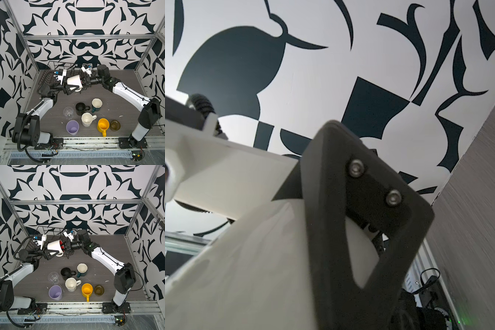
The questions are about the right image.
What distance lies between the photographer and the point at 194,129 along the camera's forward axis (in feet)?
0.439

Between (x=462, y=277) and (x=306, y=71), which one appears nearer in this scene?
(x=462, y=277)

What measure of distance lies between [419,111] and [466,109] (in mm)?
113

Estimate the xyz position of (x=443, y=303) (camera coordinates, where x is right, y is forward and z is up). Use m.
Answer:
(0.232, 0.459, -0.266)

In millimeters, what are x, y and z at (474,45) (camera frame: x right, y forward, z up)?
(299, 481, 230)

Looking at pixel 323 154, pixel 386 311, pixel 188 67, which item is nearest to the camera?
pixel 386 311

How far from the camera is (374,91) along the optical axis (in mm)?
532

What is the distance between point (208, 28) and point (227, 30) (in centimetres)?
3.3

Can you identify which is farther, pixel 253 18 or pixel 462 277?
pixel 253 18

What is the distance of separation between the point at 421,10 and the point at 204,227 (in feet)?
2.283

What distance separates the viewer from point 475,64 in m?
0.496

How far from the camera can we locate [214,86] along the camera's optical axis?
547mm

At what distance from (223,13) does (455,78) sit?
45.6 cm

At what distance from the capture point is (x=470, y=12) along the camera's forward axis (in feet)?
1.500

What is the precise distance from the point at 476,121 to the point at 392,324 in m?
0.593

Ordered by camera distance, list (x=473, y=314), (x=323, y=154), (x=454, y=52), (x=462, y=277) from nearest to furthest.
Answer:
(x=323, y=154) < (x=473, y=314) < (x=462, y=277) < (x=454, y=52)

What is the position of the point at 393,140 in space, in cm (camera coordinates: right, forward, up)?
(15.5, 57.9, 5.4)

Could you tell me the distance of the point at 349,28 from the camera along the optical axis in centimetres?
48.5

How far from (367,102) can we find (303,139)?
0.164 m

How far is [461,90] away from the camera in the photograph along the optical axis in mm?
519

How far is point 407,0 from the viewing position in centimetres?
45.7

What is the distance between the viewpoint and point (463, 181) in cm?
51.0

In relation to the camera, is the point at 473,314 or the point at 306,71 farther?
the point at 306,71
